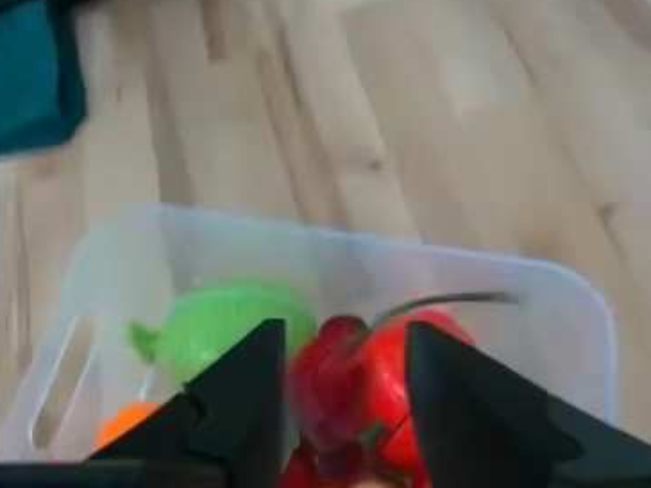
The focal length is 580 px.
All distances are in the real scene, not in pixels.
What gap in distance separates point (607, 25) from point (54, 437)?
382mm

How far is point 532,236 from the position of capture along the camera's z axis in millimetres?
296

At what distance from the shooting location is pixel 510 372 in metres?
0.08

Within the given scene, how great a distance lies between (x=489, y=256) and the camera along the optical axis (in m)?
0.29

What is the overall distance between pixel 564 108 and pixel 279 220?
0.17 metres

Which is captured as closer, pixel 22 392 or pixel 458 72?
pixel 22 392

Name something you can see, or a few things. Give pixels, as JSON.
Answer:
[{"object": "clear tupperware", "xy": [555, 326]}]

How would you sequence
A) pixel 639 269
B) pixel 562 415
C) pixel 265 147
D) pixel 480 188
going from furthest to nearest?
pixel 265 147 > pixel 480 188 > pixel 639 269 > pixel 562 415

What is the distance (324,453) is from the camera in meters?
0.21

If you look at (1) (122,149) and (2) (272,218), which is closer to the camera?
(2) (272,218)

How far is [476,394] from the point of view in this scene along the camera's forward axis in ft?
0.25

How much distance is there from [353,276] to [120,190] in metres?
0.15

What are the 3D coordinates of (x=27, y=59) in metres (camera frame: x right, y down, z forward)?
(-0.200, -0.124, 0.376)

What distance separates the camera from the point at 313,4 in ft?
1.27

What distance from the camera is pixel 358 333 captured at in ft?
0.78

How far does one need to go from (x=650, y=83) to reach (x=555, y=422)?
32.3 cm

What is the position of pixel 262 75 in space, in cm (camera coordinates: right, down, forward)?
(-4.0, -10.6, 36.4)

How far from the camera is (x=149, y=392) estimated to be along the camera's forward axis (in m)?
0.28
